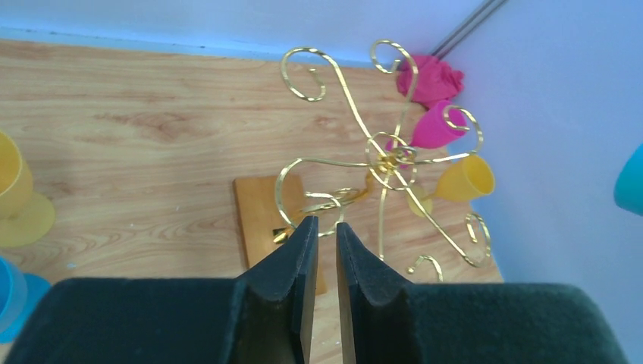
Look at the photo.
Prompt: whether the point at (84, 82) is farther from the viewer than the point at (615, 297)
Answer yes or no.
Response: No

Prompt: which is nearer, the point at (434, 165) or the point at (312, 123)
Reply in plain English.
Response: The point at (312, 123) is the nearer one.

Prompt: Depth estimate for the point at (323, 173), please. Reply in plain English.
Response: Close to 65.1 centimetres.

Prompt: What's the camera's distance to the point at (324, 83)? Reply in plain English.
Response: 74.5 centimetres or so.

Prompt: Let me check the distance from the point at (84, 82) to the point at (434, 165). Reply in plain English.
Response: Roughly 73.2 centimetres in a straight line.

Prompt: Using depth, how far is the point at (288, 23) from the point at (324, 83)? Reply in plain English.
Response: About 14.9 centimetres.

